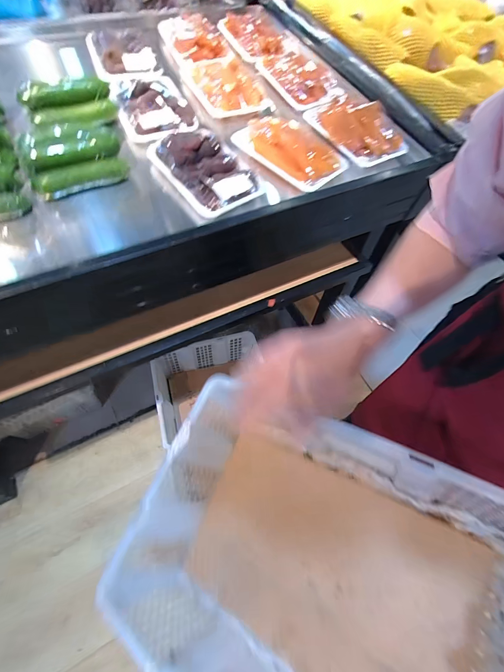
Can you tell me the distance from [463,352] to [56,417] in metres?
1.097

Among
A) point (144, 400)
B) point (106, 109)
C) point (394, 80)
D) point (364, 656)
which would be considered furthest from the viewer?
point (144, 400)

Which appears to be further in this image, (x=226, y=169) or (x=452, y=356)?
(x=226, y=169)

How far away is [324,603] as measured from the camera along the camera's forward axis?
17.09 inches

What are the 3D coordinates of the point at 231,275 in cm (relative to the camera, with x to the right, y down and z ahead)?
(-3.5, -10.1, 52.6)

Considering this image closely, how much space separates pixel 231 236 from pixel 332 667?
1.892ft

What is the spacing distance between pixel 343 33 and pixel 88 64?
60.5 centimetres

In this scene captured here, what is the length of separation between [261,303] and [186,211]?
240 millimetres

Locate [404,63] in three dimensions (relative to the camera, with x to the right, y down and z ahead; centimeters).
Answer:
(33.6, -60.1, 69.6)

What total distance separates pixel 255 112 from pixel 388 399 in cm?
57.0

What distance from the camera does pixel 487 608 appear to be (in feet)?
1.292

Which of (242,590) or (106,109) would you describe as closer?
(242,590)

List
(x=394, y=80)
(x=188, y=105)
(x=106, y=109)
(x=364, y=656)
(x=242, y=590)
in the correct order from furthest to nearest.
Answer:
(x=394, y=80) > (x=188, y=105) > (x=106, y=109) > (x=242, y=590) > (x=364, y=656)

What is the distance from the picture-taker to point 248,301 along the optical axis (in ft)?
2.124

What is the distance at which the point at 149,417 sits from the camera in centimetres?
106.3

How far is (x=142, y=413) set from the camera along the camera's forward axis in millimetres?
1078

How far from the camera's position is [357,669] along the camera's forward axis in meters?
0.387

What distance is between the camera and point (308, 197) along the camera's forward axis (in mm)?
467

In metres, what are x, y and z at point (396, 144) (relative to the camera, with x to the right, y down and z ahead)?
(0.261, -0.348, 0.572)

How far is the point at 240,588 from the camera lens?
46.4cm

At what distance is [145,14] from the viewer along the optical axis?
28.83 inches

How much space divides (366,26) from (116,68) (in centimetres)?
59.9

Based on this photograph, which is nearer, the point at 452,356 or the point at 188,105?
the point at 452,356
